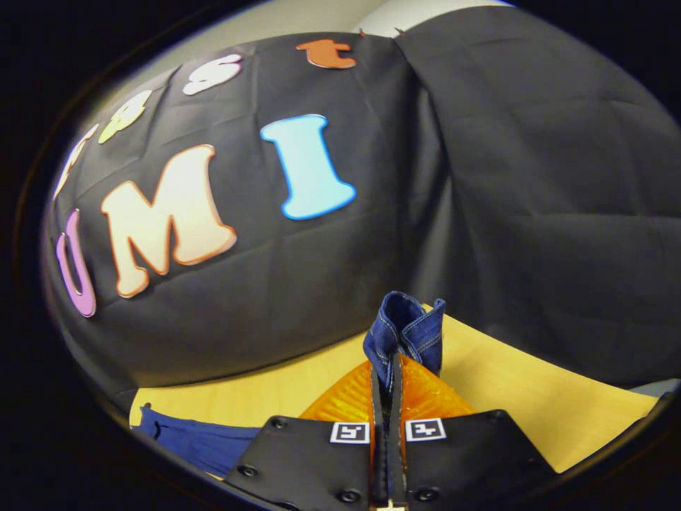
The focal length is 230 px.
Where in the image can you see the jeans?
(404, 333)

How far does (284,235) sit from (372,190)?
24.1 centimetres

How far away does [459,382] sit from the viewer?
29.1 centimetres

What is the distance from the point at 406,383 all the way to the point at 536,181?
666mm

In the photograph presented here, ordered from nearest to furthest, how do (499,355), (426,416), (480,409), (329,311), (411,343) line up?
(426,416) < (411,343) < (480,409) < (499,355) < (329,311)

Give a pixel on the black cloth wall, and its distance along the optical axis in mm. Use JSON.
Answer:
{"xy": [533, 213], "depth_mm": 454}

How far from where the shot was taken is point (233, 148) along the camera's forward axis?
0.420 metres

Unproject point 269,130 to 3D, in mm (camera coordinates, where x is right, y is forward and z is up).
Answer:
(-184, 441, 326)

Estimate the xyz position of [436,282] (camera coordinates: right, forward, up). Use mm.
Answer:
(288, 638, -92)

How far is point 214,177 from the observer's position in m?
0.414

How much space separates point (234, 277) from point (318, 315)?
219mm

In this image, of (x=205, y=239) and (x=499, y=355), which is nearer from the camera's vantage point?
(x=499, y=355)

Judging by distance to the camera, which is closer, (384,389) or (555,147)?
(384,389)

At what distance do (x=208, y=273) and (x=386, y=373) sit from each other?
17.50 inches

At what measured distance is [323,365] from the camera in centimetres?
47.7

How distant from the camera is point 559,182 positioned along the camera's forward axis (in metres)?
0.358

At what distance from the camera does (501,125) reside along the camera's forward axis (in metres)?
0.435

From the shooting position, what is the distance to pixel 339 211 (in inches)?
19.92

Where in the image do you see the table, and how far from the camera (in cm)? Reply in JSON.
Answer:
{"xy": [533, 397], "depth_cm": 17.7}

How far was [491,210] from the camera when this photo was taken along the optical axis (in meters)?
0.570
